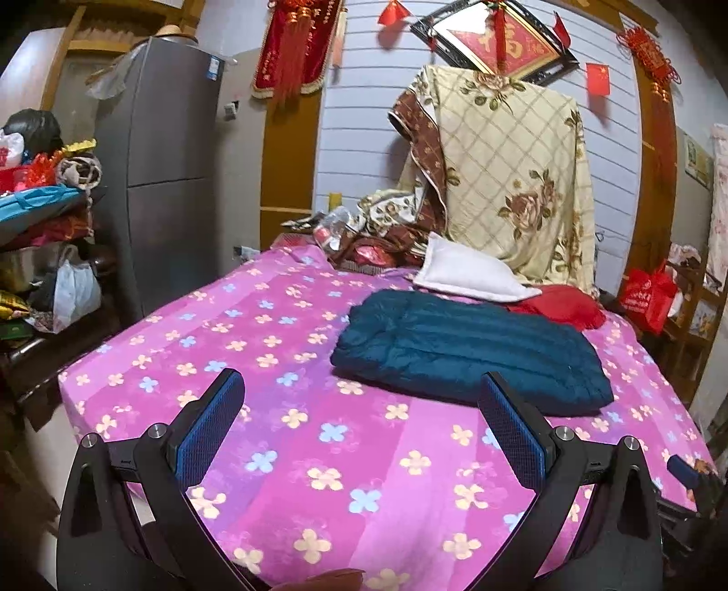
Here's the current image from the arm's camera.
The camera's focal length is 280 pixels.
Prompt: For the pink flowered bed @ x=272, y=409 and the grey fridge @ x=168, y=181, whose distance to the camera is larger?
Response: grey fridge

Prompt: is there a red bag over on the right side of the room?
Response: yes, there is

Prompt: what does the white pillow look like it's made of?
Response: soft fabric with some stuffing

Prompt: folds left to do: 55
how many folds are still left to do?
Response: there are 55 folds left to do.

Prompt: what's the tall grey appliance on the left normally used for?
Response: it's normally used for keeping food and drinks cold.

